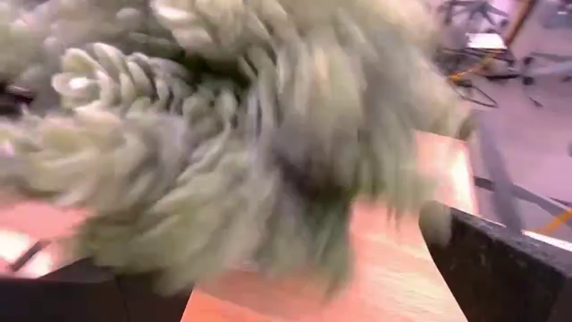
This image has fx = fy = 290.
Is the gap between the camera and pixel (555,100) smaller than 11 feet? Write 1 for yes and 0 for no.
1
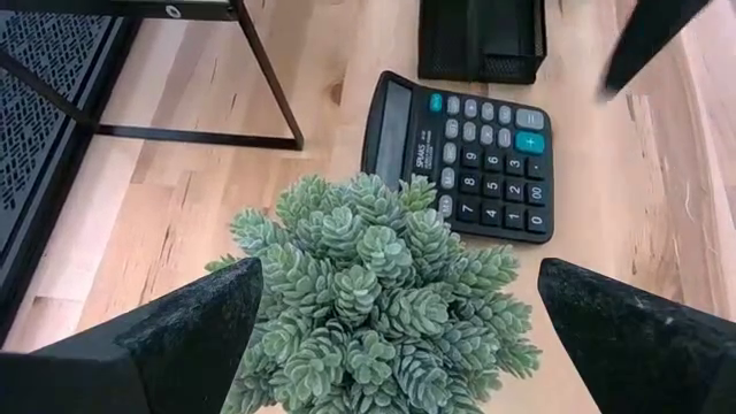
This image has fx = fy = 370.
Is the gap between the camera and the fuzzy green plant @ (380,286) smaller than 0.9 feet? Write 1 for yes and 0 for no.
1
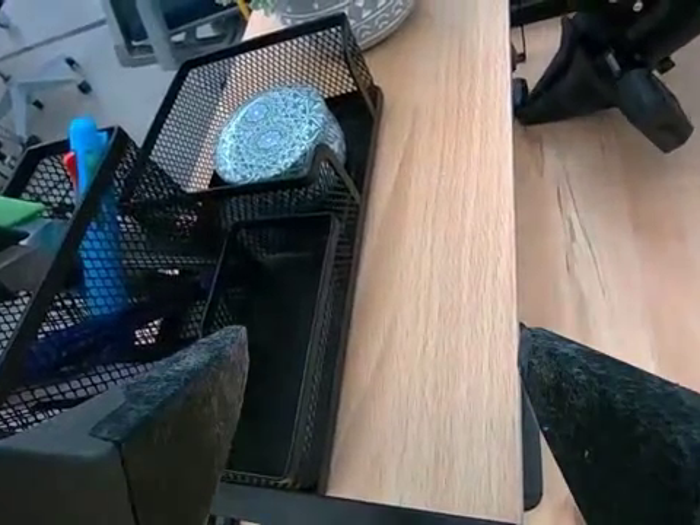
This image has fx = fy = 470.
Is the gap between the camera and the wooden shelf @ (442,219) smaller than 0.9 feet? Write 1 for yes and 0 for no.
1
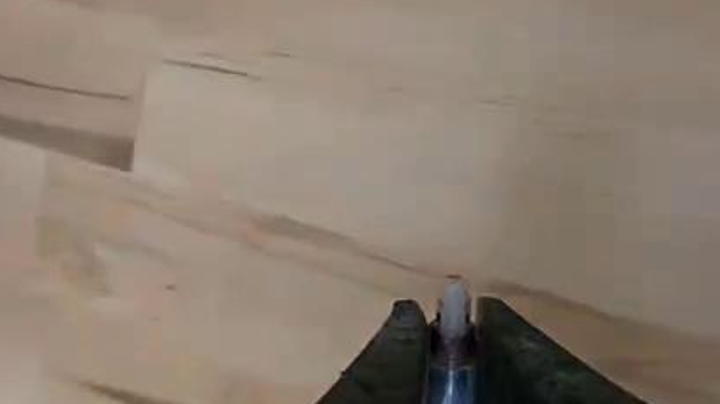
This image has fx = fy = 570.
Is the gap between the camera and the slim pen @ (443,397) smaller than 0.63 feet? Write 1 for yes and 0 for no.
1
